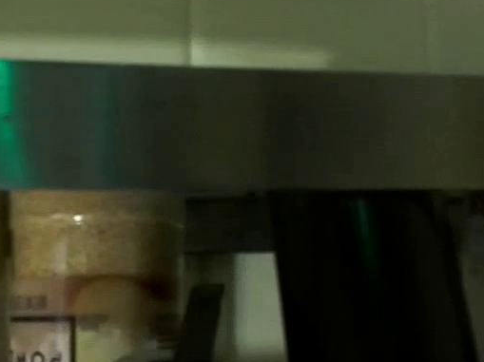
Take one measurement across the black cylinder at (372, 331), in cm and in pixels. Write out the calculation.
Physical size ~ 3.7 cm
Edge pixels: (286, 343), (467, 318)
Size in pixels = sqrt((467 - 286)**2 + (343 - 318)**2) = 183 px
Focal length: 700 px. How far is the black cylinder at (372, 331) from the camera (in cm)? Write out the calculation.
Distance = focal length * physical size / size in pixels = 700 * 3.7 / 183 = 14.2 cm
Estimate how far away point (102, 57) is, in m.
0.218
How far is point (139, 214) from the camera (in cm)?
16.4
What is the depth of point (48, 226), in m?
0.162
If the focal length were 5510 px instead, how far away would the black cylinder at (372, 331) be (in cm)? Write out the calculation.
Distance = focal length * physical size / size in pixels = 5510 * 3.7 / 183 = 111.4 cm
